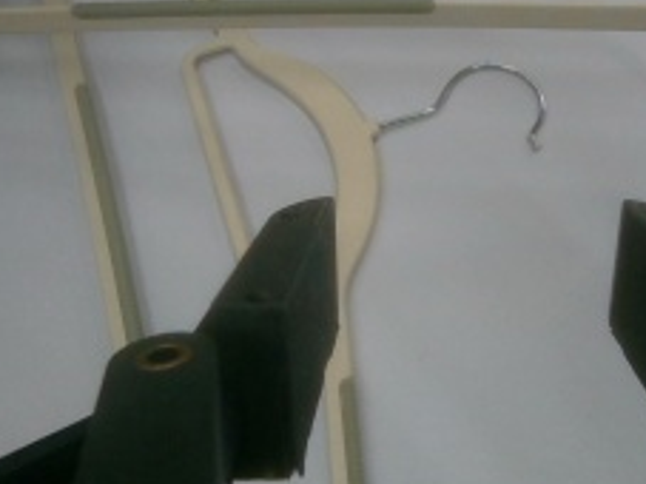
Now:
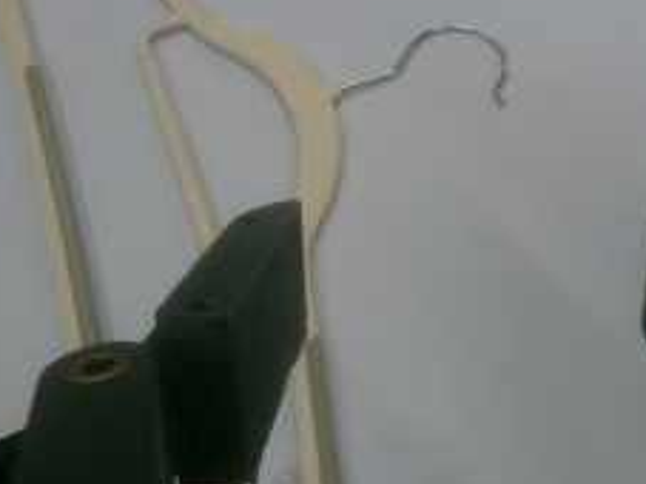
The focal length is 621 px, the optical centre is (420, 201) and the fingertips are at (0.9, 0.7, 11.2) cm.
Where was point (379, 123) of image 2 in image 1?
[417, 162]
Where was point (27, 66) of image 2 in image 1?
[77, 85]
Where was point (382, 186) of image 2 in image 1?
[417, 227]
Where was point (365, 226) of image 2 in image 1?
[399, 268]
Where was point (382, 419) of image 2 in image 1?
[407, 456]
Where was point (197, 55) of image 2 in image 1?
[241, 80]
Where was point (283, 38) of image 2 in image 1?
[324, 67]
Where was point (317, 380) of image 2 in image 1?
[350, 419]
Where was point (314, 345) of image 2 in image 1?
[348, 386]
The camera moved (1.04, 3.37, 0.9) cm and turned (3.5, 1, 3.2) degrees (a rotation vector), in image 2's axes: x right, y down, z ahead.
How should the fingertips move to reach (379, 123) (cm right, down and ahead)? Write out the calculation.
Match in image 1: (417, 162)
Lens distortion: small
Without the rotation = (417, 162) rotated by (-3.5, -1, -3.2) degrees = (405, 200)
Shift in y = 200 - 123 = 77 px
Pixels from centre = 200 - 201 = -1 px
Depth = (focal length × move down - pixels from centre × move ahead) / shift = (621 × 3.37 - (-1) × 0.9) / 77 = (2092.77 - (-0.9)) / 77 = 2093.67 / 77 = 27.2 cm
Right of the camera = (x - centre x) × depth / focal length = (379 - 420) × 27.2 / 621 = -1.8 cm
Down from the camera = (y - centre y) × depth / focal length = (123 - 201) × 27.2 / 621 = -3.4 cm
Offset = (right, down, depth) - fingertips = (-1.8, -3.4, 27.2) - (0.9, 0.7, 11.2) = (-2.7, -4.1, 16.0) cm
Between the fingers? no
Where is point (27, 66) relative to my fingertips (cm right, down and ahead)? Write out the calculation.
Match in image 1: (77, 85)
Lens distortion: small
Without the rotation = (77, 85) rotated by (-3.5, -1, -3.2) degrees = (61, 142)
Shift in y = 142 - 66 = 76 px
Pixels from centre = 142 - 201 = -59 px
Depth = (focal length × move down - pixels from centre × move ahead) / shift = (621 × 3.37 - (-59) × 0.9) / 76 = (2092.77 - (-53.1)) / 76 = 2145.87 / 76 = 28.2 cm
Right of the camera ≈ -18.0 cm
Down from the camera ≈ -6.2 cm
Offset = (right, down, depth) - fingertips = (-18.0, -6.2, 28.2) - (0.9, 0.7, 11.2) = (-18.9, -6.9, 17.0) cm
Between the fingers? no
